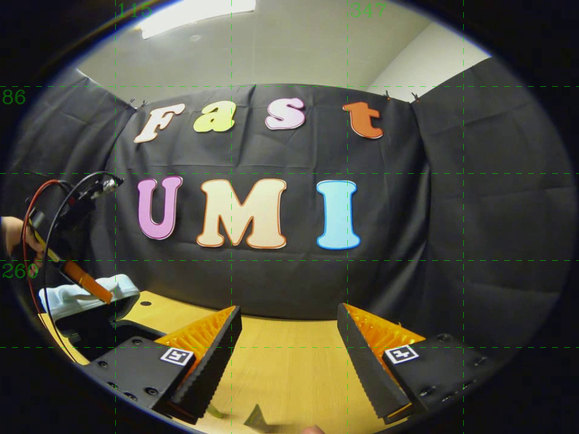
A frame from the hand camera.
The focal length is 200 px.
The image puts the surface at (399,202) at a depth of 29.4 inches.
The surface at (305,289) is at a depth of 27.8 inches.
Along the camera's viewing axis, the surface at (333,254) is 28.4 inches out.
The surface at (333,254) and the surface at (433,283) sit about 20.4 inches from each other.
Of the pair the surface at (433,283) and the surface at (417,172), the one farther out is the surface at (417,172).
